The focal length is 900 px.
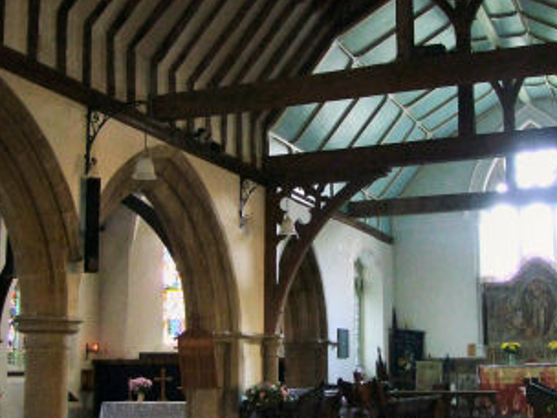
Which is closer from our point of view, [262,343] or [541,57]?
[541,57]

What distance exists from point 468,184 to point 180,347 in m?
10.7

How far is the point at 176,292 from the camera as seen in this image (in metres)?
17.7

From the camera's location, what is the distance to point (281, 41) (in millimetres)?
12507

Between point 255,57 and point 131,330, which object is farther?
point 131,330

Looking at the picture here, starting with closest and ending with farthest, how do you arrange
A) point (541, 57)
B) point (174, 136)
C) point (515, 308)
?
point (541, 57)
point (174, 136)
point (515, 308)

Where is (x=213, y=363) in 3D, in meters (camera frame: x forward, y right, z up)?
(12.29, -0.88, -2.10)

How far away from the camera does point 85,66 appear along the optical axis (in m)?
9.76

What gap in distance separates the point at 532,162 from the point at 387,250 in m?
4.03

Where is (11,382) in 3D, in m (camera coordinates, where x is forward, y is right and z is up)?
(14.18, -4.12, -2.68)

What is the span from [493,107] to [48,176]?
538 inches

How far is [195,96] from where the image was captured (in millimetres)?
10039

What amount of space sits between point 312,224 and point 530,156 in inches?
334

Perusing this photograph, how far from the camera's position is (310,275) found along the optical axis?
16986mm

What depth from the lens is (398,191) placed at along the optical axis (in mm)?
21201

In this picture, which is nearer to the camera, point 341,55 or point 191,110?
point 191,110

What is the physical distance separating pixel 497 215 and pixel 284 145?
8.37 meters

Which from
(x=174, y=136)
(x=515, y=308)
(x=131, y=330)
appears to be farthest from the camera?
(x=515, y=308)

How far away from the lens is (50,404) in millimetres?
9170

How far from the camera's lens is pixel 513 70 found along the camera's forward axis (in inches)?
352

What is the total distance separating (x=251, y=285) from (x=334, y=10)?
4187mm

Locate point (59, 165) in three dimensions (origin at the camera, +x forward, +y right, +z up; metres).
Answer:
(9.26, -2.21, 0.44)

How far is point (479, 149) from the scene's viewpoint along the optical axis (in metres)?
12.1
